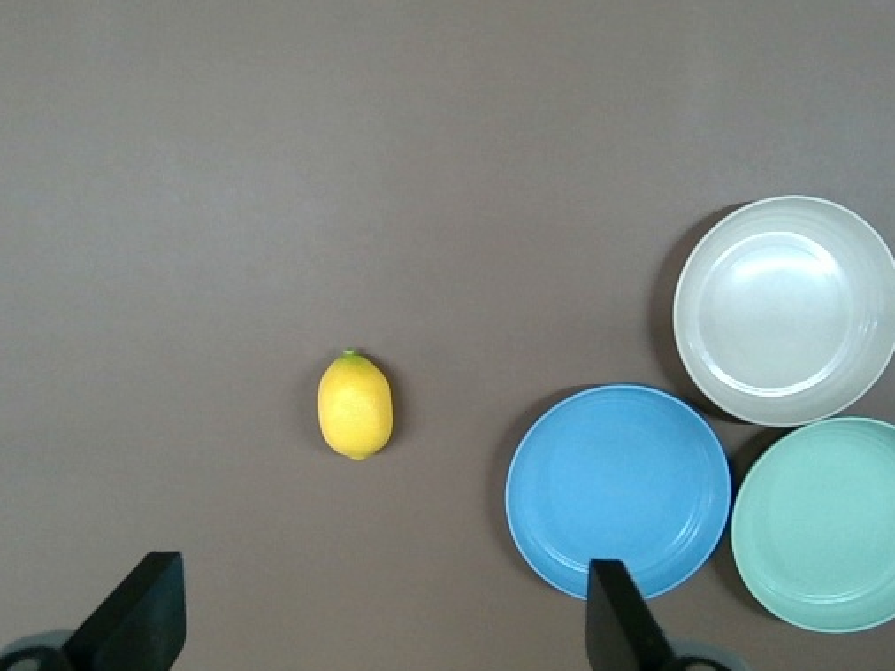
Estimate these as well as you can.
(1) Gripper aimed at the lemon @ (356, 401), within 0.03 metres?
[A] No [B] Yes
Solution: A
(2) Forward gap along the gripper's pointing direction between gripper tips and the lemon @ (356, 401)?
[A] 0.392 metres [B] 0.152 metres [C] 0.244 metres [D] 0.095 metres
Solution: A
